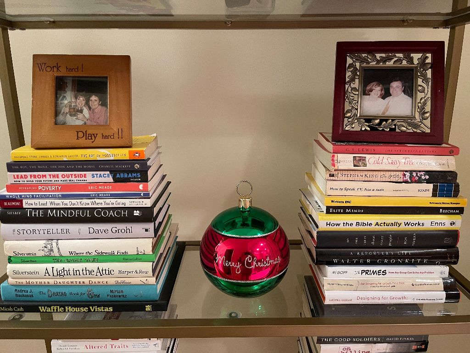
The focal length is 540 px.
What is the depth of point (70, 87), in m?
0.838
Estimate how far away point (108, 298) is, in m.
0.831
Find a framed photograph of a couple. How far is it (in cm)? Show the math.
Position in the image: (389, 92)
Edge pixels: (333, 98), (443, 86)
Apparent size = √((443 - 333)² + (98 - 86)²) = 111 px
True size ≈ 17.3 cm
Depth = focal length × true size / apparent size = 540 × 17.3 / 111 = 84.2 cm
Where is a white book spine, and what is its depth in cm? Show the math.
Position in the image: (81, 281)
Edge pixels: (8, 282), (154, 281)
Apparent size = √((154 - 8)² + (282 - 281)²) = 146 px
True size ≈ 22.4 cm
Depth = focal length × true size / apparent size = 540 × 22.4 / 146 = 82.8 cm
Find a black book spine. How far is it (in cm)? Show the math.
Position in the image: (386, 257)
Edge pixels: (314, 257), (458, 255)
Apparent size = √((458 - 314)² + (257 - 255)²) = 144 px
True size ≈ 22.2 cm
Depth = focal length × true size / apparent size = 540 × 22.2 / 144 = 83.2 cm
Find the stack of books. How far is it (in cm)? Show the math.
Position in the image: (382, 222)
Edge pixels: (352, 143), (412, 302)
Apparent size = √((412 - 352)² + (302 - 143)²) = 170 px
True size ≈ 26.1 cm
Depth = focal length × true size / apparent size = 540 × 26.1 / 170 = 82.9 cm
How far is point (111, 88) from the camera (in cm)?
83.7
